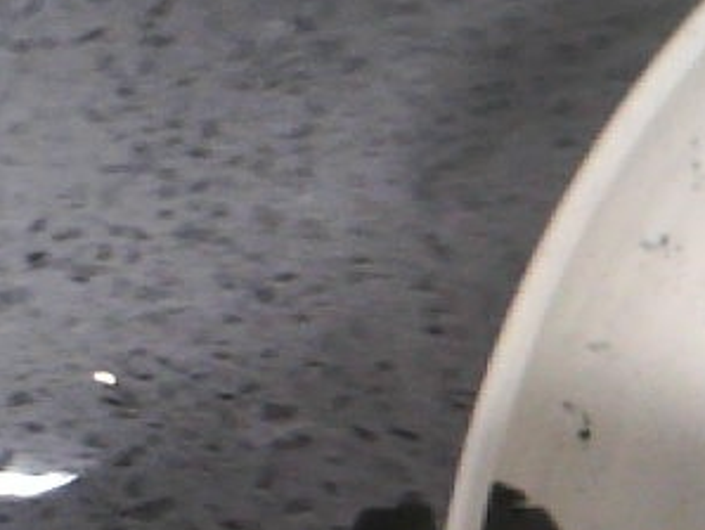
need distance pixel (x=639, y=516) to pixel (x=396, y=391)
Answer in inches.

~1.4 in.

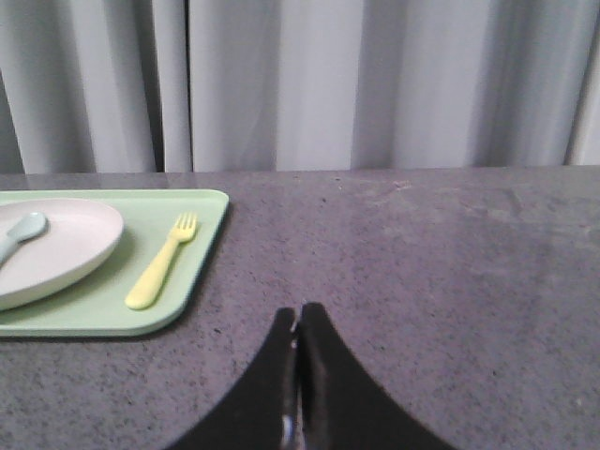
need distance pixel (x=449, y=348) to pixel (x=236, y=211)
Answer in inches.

~11.5 in.

